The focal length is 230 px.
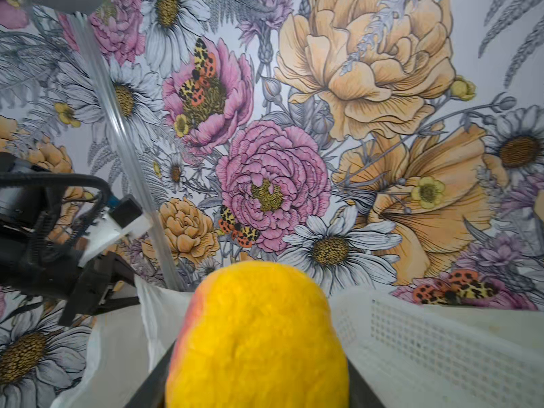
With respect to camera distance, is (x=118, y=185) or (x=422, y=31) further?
(x=118, y=185)

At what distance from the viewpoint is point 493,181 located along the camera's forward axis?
47.7 cm

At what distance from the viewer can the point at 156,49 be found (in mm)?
674

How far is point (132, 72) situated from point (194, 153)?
0.318 metres

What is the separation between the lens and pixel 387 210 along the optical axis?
558mm

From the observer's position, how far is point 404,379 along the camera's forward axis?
398 millimetres

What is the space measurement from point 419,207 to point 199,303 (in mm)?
575

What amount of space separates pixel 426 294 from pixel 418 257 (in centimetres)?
9.4

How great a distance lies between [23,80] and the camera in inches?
22.44

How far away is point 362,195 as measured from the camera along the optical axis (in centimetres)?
56.9

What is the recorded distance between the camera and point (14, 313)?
48.4cm

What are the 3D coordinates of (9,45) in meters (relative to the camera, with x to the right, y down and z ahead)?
(-0.675, -0.383, 0.557)

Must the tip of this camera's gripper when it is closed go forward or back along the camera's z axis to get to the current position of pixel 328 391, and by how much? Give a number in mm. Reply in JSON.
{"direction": "back", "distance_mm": 27}

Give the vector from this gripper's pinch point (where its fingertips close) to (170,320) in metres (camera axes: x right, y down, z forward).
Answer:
(-0.125, 0.087, 0.191)

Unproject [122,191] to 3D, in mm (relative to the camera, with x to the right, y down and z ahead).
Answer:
(-531, -39, 769)

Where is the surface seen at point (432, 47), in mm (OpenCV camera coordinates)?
(291, -267, 461)

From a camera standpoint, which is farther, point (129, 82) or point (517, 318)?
point (129, 82)

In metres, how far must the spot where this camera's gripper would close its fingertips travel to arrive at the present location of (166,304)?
0.263

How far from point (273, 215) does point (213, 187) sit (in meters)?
0.216

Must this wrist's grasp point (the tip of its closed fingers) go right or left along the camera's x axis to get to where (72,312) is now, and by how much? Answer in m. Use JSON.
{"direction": "left", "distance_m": 0.225}

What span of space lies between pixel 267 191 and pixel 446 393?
0.516 m

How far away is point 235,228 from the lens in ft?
2.420

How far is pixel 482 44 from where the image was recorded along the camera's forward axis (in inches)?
17.22

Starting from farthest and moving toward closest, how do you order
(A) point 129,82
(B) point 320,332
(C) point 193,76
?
(A) point 129,82, (C) point 193,76, (B) point 320,332

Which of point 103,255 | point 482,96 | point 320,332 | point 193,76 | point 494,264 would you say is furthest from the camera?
point 193,76

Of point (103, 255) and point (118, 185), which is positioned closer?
point (103, 255)

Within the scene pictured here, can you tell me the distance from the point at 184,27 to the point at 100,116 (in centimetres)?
39.6
